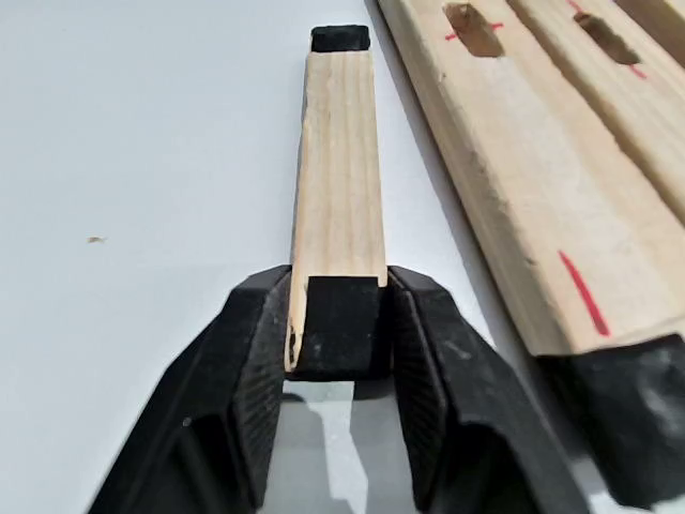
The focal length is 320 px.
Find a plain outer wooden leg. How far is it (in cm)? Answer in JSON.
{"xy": [581, 240], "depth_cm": 8.5}
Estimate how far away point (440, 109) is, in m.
0.123
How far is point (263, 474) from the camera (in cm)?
6.7
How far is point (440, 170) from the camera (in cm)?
12.9
